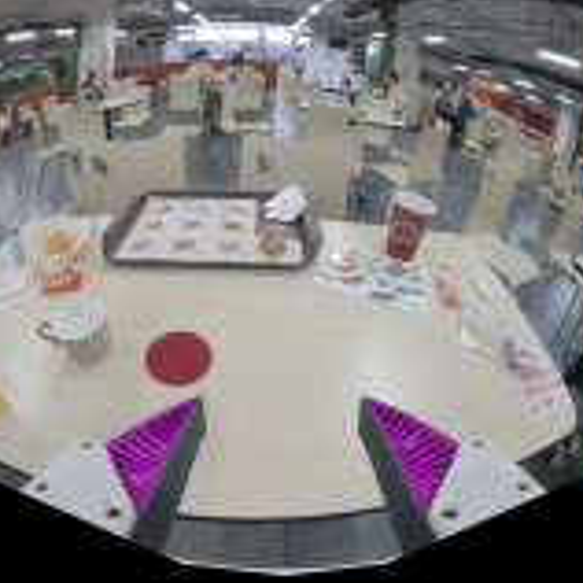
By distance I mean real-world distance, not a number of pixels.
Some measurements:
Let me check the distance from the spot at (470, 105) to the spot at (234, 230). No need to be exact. The distance is about 613 cm.
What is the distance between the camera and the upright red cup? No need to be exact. Maybe 58 cm.
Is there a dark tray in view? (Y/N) Y
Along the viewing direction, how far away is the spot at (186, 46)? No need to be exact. That's 499 cm.
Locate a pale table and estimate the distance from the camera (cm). (278, 370), 40 cm
